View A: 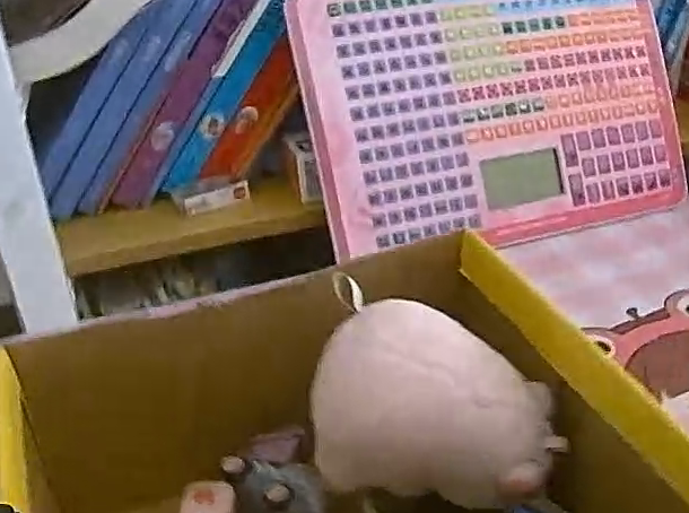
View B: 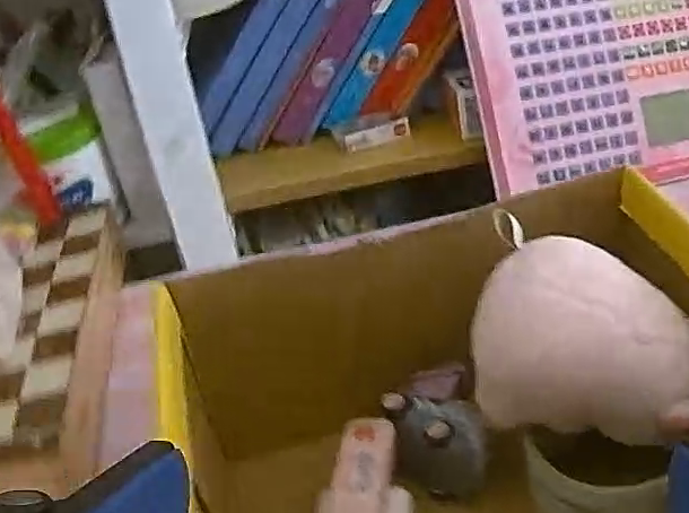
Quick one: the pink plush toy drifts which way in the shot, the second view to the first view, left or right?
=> Left.
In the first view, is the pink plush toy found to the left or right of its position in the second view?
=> Left.
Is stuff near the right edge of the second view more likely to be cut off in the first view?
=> No.
